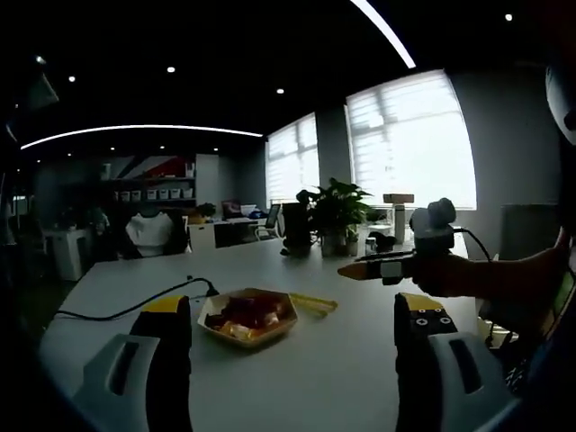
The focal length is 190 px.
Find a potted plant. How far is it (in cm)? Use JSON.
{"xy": [337, 209], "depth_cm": 86.1}
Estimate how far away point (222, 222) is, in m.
2.758
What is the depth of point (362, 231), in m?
1.382
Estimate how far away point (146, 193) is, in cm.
358.2
